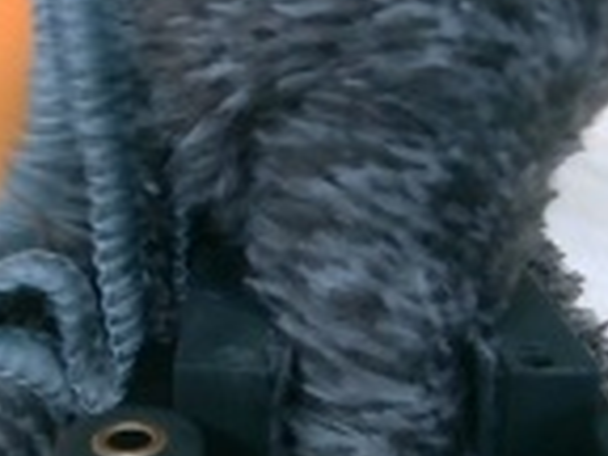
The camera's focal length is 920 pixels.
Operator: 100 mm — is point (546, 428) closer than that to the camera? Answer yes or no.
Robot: Yes
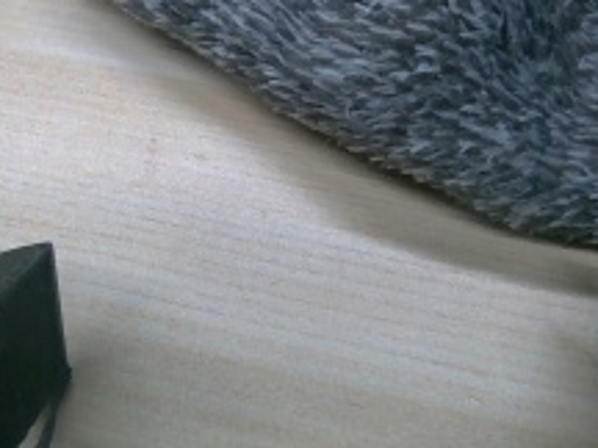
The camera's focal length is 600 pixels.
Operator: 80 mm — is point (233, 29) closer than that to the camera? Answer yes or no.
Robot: No
